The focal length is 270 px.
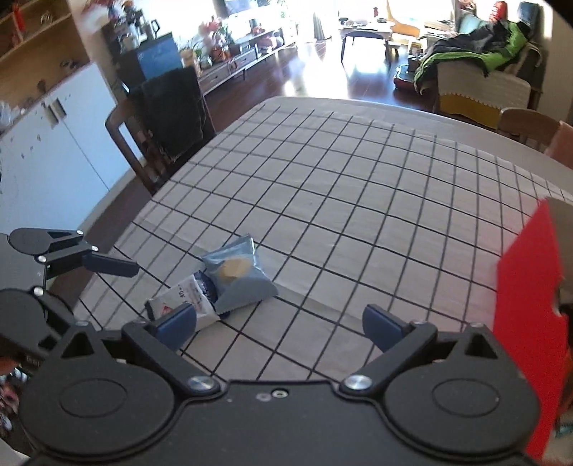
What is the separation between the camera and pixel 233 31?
2.479 meters

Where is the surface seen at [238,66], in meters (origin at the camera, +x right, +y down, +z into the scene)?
(-0.474, -1.975, 2.463)

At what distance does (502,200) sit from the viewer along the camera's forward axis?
0.269 m

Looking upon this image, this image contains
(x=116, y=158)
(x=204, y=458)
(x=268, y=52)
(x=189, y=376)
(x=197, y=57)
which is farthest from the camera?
(x=268, y=52)

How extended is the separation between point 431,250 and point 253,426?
0.269 m

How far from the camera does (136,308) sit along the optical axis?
27.3 centimetres

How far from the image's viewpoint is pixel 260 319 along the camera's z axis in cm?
24.5

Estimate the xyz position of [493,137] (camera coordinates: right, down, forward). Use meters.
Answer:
(0.399, -0.201, 0.352)

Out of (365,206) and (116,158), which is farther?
(116,158)

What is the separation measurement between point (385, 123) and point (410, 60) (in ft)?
8.187

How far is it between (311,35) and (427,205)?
15.342ft

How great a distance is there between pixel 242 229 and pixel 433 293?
0.731ft

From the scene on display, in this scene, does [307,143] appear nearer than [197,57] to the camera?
Yes

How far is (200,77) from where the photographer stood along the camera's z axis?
2.099 meters

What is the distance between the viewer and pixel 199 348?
235 mm

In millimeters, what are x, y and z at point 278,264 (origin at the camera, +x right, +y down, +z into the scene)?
(-3, 21, 278)

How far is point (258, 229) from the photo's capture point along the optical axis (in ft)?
1.016

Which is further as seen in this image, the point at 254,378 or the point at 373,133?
the point at 373,133

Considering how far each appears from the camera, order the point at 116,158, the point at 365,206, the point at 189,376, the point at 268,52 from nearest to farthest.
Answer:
the point at 189,376
the point at 365,206
the point at 116,158
the point at 268,52

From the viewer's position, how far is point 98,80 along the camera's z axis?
4.024 ft

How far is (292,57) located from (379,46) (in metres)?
1.276

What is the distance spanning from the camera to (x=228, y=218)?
12.94 inches

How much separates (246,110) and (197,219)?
2.264 metres
